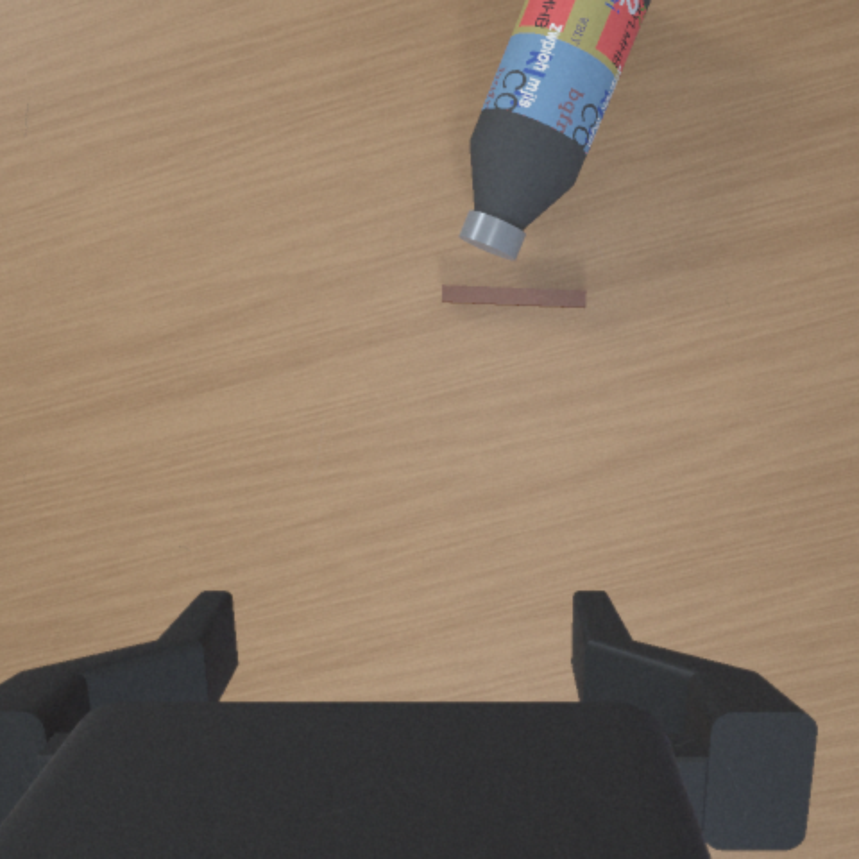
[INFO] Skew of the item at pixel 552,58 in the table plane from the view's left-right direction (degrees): 68
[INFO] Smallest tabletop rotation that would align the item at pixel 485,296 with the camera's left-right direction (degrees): 2
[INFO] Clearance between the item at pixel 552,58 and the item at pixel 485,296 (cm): 1.5
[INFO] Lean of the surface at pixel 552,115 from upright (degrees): 77
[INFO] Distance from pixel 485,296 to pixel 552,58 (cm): 11.5
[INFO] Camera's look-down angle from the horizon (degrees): 83
